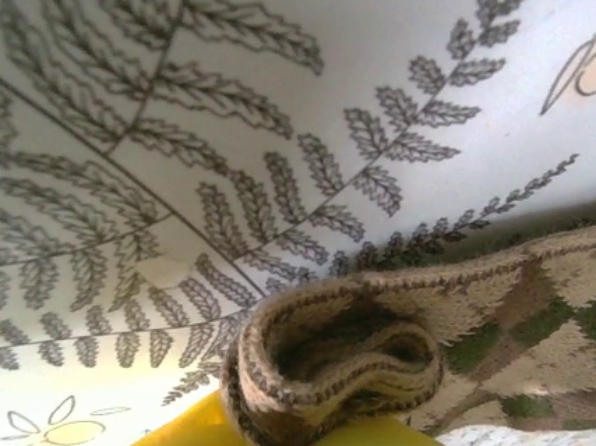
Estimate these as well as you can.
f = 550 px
Comparing how far point x=237, y=98 and the brown-and-tan argyle sock near x=553, y=307 are from the camera, the farther is the brown-and-tan argyle sock near x=553, y=307.
Straight-line distance, point x=237, y=98 to point x=535, y=252: six centimetres.
The camera sees point x=404, y=227 at a depth of eight centimetres.
Point x=221, y=271 lies at roughly seven centimetres from the camera.
A straight line from the brown-and-tan argyle sock near x=553, y=307 to point x=221, y=271 would be six centimetres long.
